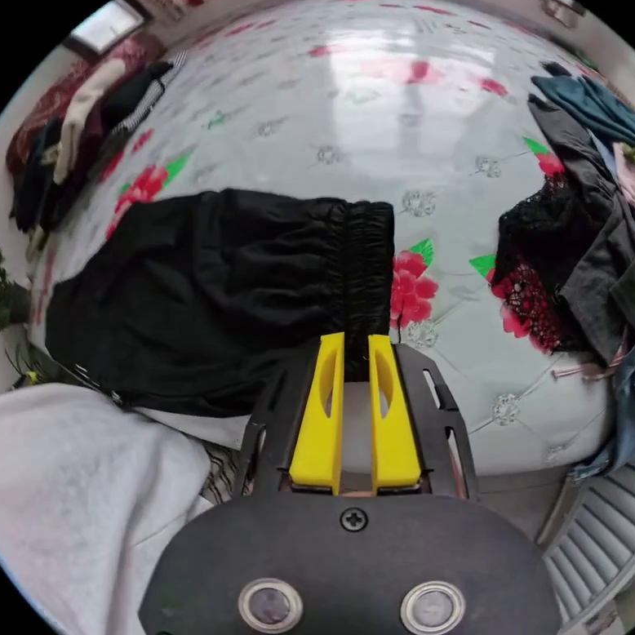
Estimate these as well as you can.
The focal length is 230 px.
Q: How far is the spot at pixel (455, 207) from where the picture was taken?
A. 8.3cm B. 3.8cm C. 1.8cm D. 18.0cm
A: D.
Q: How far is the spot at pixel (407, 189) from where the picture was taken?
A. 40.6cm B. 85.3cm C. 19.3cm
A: C.
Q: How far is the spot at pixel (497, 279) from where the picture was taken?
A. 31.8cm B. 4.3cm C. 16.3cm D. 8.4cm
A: C.
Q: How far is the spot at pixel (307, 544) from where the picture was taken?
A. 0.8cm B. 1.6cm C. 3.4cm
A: C.
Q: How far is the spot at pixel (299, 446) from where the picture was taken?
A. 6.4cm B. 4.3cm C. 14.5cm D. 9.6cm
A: A.
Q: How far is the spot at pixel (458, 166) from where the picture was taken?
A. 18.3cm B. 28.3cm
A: A.
